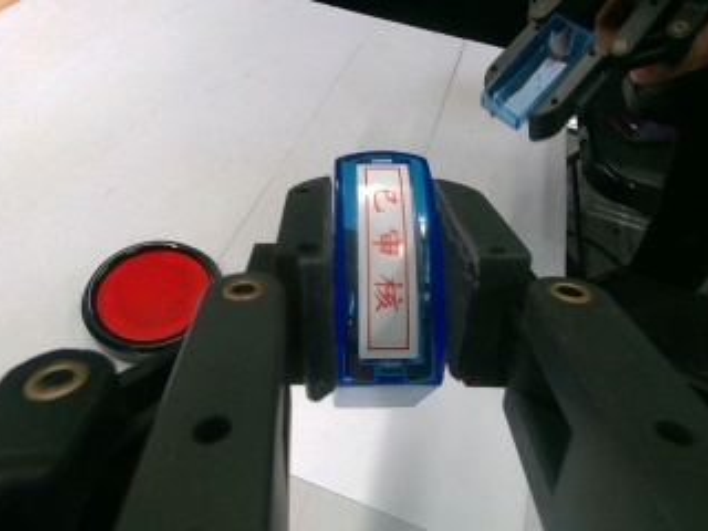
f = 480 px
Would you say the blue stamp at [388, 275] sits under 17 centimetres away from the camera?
yes
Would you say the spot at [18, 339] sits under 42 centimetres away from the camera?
yes
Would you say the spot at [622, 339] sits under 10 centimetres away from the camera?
yes
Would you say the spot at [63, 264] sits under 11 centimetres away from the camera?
no
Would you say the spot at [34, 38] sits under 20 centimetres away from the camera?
no
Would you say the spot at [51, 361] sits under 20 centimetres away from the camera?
yes
